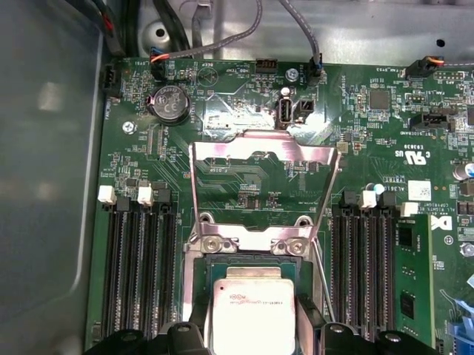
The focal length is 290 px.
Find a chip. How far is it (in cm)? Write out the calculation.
Position in the image: (379, 97)
Edge pixels: (369, 100), (389, 100)
Size in the image = 389 - 369 = 20 px
Actual size ≈ 1.1 cm
Distance from the camera = focal length · actual size / size in the image = 290 · 1.1 / 20 = 15.9 cm
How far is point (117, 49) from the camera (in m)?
0.165
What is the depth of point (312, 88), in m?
0.173
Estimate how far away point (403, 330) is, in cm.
14.7
